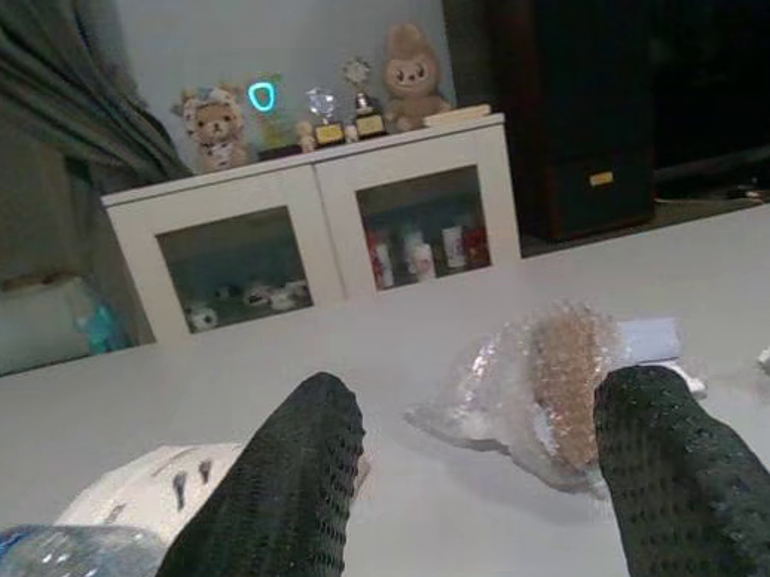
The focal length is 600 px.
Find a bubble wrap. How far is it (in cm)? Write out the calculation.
Location: (519, 393)
Opposite edges: (508, 452), (573, 304)
Size in the image = sqrt((573 - 508)^2 + (452 - 304)^2) = 162 px
Real size: about 8.9 cm
Distance = focal length * real size / size in the image = 600 * 8.9 / 162 = 33.0 cm
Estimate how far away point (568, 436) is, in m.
0.294
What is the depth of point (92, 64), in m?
1.123
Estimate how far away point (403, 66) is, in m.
1.267
